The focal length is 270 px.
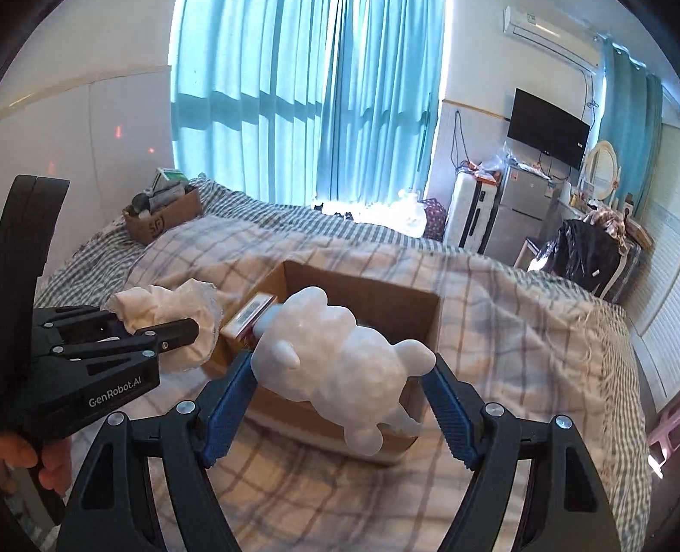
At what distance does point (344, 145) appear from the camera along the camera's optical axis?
2151mm

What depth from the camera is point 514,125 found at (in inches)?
57.06

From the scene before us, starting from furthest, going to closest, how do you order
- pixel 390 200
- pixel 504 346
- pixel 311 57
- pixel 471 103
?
pixel 390 200 > pixel 471 103 > pixel 311 57 > pixel 504 346

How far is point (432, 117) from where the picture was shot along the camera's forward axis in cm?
181.4

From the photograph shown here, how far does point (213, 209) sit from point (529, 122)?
2159mm

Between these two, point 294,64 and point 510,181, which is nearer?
point 294,64

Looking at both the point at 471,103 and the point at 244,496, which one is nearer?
the point at 244,496

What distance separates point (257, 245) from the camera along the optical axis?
54.4 cm

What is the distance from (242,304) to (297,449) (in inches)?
7.00

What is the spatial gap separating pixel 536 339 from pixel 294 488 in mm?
354

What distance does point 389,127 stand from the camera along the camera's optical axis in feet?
6.424

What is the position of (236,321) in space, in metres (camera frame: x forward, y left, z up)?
(0.269, 0.111, -0.048)

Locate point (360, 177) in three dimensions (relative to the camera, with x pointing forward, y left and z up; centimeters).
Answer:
(228.1, -18.7, 89.4)

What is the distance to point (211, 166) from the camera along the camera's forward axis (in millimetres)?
1058

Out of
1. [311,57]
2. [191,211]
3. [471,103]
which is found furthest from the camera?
[471,103]

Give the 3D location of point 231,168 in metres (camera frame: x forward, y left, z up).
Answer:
(1.152, 0.530, 0.533)

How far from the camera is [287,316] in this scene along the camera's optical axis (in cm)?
9.8

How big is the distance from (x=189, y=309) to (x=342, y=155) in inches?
91.76

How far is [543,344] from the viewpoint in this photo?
0.270 metres

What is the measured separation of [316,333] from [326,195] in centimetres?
242.2

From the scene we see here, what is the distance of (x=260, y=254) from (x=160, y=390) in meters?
0.289

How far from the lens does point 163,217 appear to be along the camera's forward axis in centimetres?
57.5

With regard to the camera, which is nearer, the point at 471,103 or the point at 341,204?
the point at 471,103
